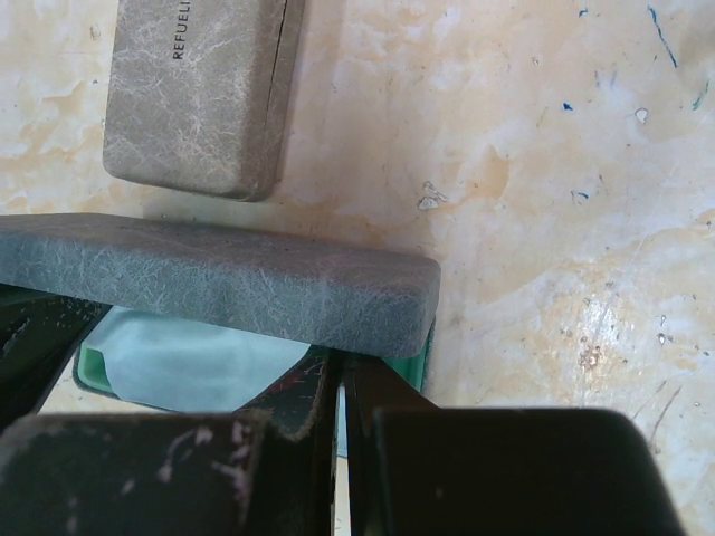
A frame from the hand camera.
Is the spot at pixel (321, 245) more than 20 inches from where the picture was taken? Yes or no?
No
Distance of the spot at pixel (461, 290) from the lens, in inches? Tell me briefly.
From the viewpoint of this photo, the spot at pixel (461, 290) is 7.0 inches away.
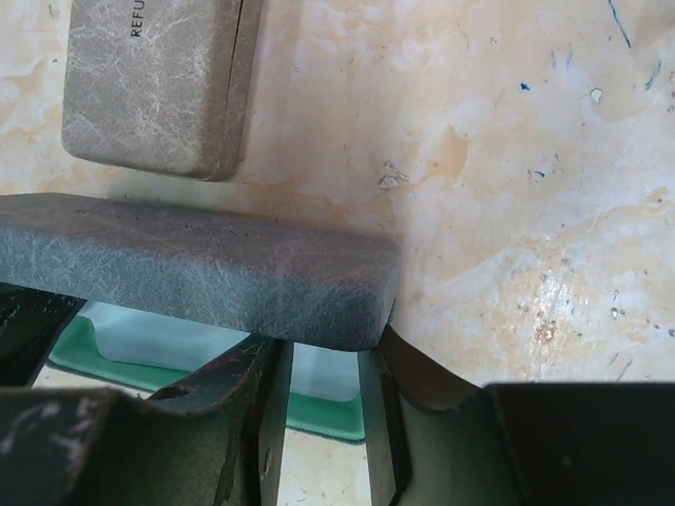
Is the spot at pixel (307, 197) more than 3 inches from where the picture was taken? Yes or no?
Yes
Distance of the spot at pixel (537, 31) from the lens, in inches? Tell me briefly.
From the viewpoint of this photo, the spot at pixel (537, 31) is 6.2 inches away.
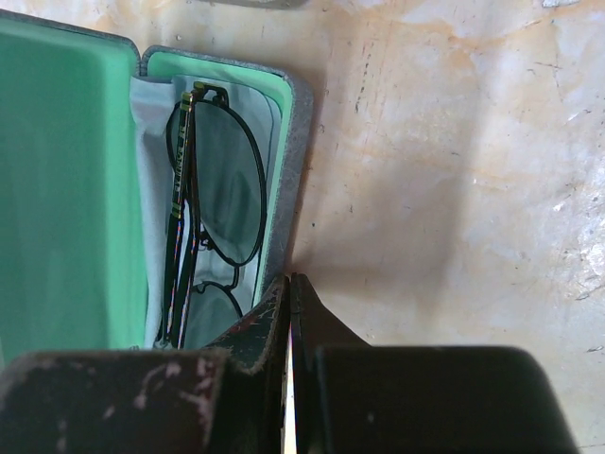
Is the spot at pixel (576, 223) more than 5.9 inches from where the picture was taken? Yes or no?
No
Distance of the spot at pixel (268, 52) from the lens, in inches? Tell me briefly.
From the viewpoint of this photo, the spot at pixel (268, 52) is 5.2 inches away.
